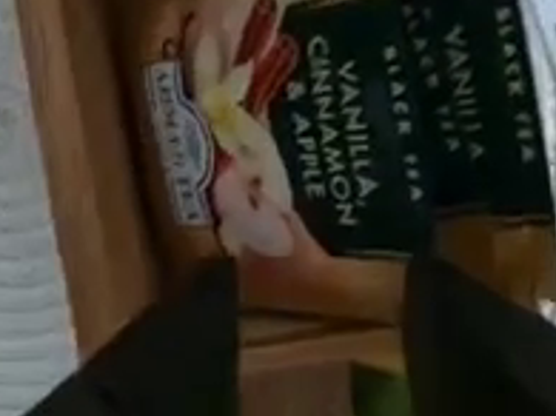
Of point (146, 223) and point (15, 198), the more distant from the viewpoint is point (15, 198).
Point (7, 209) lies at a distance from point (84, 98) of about 6.0 centimeters.
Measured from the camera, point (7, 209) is 21.2 centimeters away.
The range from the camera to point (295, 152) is 16.1 centimeters.
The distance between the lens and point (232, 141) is 17.1 centimeters.
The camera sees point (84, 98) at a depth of 16.3 centimeters.
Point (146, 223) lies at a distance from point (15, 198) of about 4.9 centimeters.
